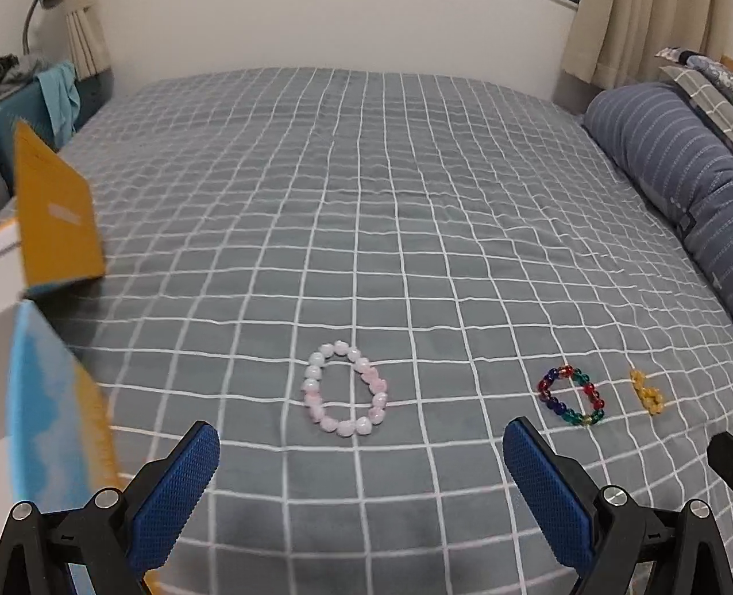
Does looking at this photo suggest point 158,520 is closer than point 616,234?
Yes

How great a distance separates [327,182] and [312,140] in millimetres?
175

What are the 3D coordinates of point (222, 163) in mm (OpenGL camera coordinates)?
(-244, 235, -542)

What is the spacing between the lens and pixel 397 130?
0.673 metres

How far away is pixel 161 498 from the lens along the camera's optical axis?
6.5cm

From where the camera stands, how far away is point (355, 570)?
166 millimetres

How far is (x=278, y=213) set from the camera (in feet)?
1.412

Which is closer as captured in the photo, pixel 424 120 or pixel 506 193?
pixel 506 193

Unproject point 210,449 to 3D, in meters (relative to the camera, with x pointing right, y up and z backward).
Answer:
(-0.050, -0.048, -0.098)

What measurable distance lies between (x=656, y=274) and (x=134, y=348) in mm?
703

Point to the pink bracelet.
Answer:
(344, 390)

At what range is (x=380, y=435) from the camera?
0.233 m

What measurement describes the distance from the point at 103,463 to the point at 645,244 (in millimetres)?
800

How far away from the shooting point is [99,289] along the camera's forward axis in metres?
0.317

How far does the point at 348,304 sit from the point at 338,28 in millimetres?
908

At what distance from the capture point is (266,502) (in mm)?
191

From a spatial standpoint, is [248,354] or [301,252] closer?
[248,354]

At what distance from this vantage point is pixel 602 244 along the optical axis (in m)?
0.469
